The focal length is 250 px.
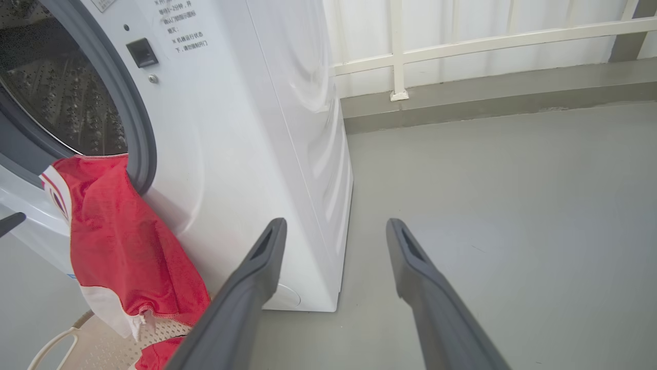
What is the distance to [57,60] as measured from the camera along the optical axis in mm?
408

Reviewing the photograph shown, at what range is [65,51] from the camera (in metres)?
0.425

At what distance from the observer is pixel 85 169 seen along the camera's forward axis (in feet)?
1.117

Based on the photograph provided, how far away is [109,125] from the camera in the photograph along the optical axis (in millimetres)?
476

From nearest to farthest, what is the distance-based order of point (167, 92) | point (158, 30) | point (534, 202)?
point (158, 30) → point (167, 92) → point (534, 202)

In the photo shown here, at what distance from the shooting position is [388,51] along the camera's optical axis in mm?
847

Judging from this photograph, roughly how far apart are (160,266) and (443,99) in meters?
0.903

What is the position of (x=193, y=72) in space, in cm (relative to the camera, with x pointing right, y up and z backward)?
(-10.6, 8.7, -19.6)

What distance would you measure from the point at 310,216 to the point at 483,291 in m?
0.320

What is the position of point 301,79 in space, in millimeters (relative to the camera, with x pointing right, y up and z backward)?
(-34, 133, -322)

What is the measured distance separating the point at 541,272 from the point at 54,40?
3.003 feet

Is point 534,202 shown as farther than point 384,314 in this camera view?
Yes

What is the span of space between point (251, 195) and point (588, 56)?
1.258 m

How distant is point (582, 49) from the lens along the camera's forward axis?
0.837 m

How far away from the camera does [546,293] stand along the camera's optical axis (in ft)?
1.242

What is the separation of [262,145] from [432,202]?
47.8cm

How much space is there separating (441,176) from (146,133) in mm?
624

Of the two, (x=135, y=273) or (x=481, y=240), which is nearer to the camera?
(x=135, y=273)

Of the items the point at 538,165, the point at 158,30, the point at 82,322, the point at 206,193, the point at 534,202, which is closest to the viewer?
the point at 158,30

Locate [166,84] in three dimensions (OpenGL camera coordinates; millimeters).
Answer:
(-144, 89, -221)

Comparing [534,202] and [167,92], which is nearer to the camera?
[167,92]

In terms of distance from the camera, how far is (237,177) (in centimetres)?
25.6

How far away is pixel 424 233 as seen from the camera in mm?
523
